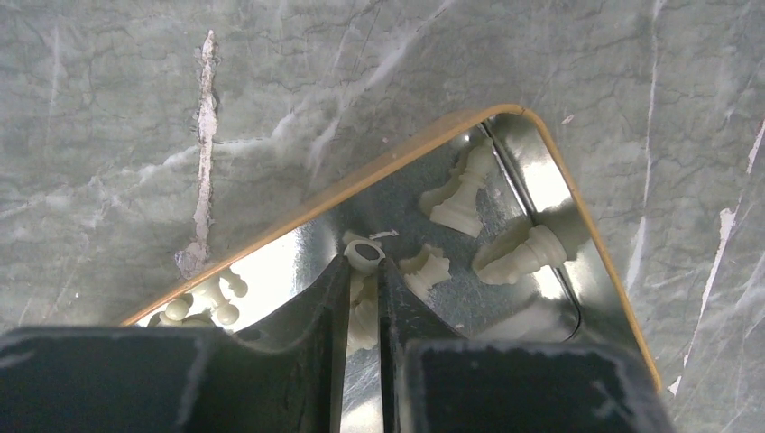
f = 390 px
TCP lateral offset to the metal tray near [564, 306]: Right 8.7 centimetres.
